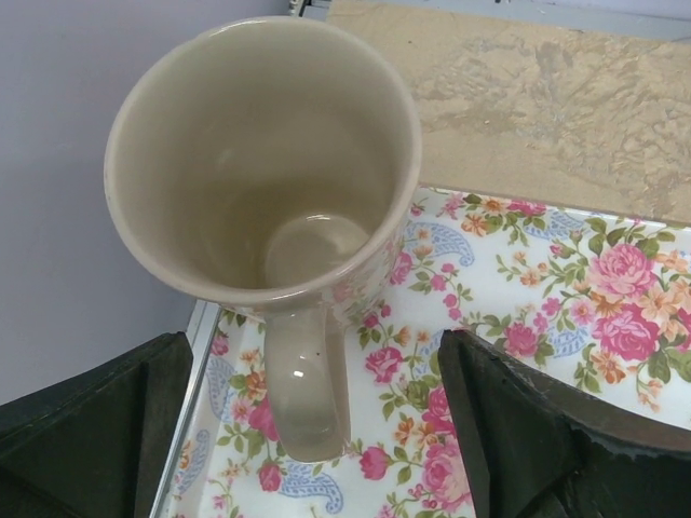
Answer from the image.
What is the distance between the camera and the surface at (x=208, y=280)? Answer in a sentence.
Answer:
The depth of the surface at (x=208, y=280) is 167 mm.
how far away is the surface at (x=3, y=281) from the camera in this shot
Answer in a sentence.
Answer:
The depth of the surface at (x=3, y=281) is 168 mm.
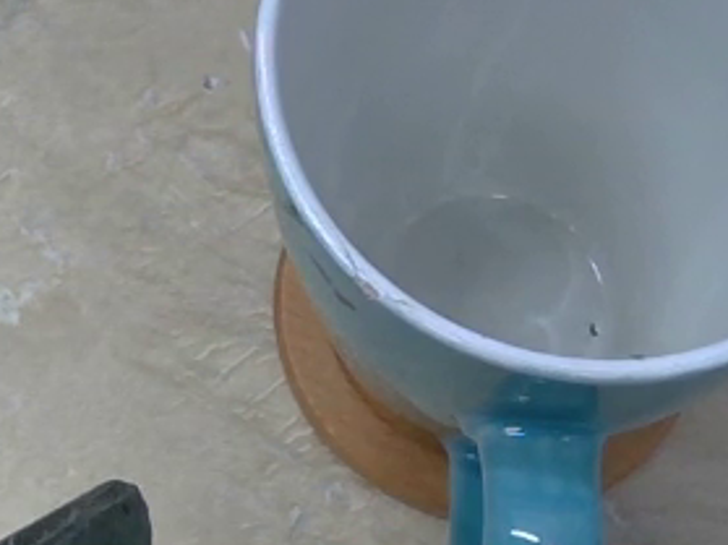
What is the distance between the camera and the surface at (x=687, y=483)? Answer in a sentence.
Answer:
The depth of the surface at (x=687, y=483) is 229 mm.
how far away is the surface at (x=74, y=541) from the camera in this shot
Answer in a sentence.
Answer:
The depth of the surface at (x=74, y=541) is 123 mm.
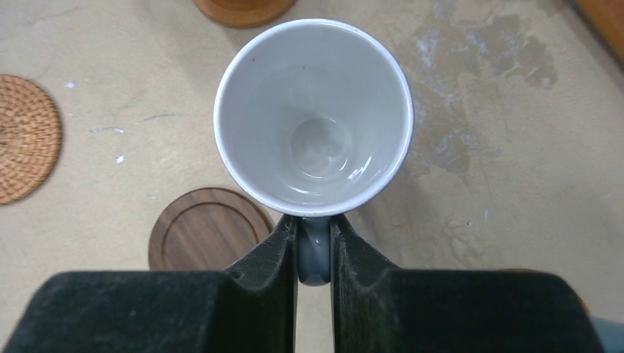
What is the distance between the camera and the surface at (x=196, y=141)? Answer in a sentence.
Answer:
The depth of the surface at (x=196, y=141) is 230 mm.
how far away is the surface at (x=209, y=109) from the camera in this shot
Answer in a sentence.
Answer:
The depth of the surface at (x=209, y=109) is 230 mm.
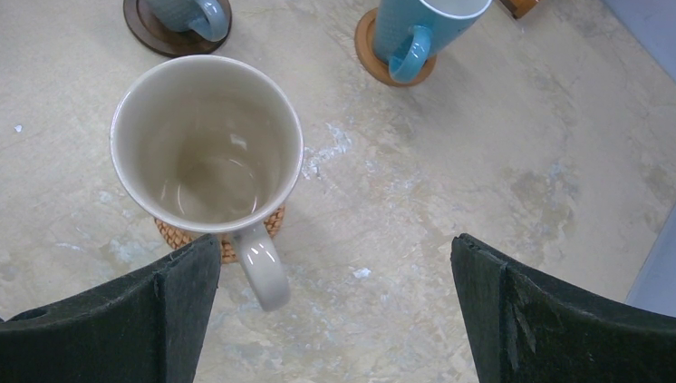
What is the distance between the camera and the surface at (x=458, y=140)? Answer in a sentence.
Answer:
The depth of the surface at (x=458, y=140) is 410 mm.
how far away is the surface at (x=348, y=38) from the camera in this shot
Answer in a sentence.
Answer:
The depth of the surface at (x=348, y=38) is 400 mm.
